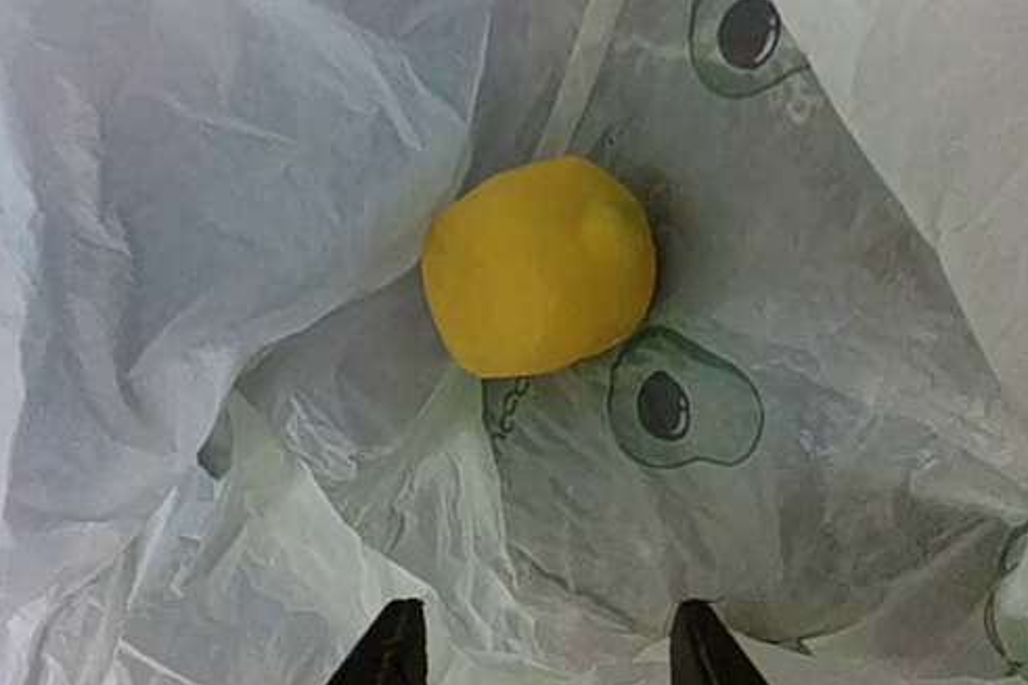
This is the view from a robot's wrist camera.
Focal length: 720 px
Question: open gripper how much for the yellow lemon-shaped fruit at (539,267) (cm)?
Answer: 7.0 centimeters.

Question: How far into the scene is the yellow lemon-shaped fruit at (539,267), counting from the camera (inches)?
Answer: 7.8 inches.

